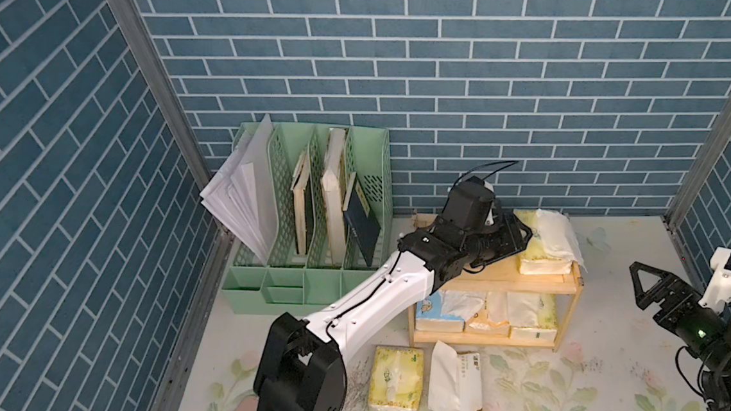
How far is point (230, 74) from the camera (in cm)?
96.2
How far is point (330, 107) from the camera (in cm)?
102.6
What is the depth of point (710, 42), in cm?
92.7
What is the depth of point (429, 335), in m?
0.985
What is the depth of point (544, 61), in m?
0.948
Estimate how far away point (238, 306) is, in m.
1.053
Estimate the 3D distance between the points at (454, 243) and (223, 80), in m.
0.653
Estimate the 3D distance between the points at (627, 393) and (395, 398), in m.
0.461
